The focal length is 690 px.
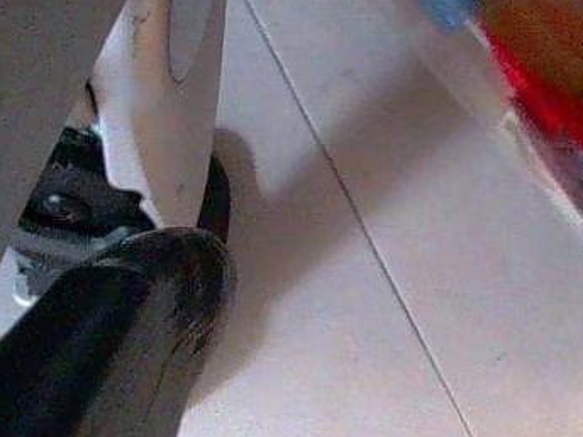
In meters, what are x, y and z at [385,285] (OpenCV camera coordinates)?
(0.080, 0.057, 0.578)

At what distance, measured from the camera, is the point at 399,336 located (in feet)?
1.881

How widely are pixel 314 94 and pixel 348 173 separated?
0.241 feet

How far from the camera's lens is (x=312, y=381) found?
0.577m

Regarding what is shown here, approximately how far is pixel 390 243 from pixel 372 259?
0.021 metres

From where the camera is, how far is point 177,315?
8.3cm

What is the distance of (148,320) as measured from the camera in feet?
0.244

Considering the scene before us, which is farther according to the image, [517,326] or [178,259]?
[517,326]

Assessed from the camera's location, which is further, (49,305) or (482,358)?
(482,358)

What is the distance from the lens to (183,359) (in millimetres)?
86

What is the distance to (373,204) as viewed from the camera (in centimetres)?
58.1

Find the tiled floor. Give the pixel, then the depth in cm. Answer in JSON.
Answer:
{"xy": [409, 378], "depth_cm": 57.0}

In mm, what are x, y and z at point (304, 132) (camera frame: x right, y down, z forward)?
(12, -73, 587)

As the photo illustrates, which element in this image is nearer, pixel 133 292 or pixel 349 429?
pixel 133 292

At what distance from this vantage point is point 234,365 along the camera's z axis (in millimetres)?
583

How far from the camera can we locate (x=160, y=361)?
0.078 m

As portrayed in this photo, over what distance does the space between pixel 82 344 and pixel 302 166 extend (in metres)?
0.523

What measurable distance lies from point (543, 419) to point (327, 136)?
11.80 inches
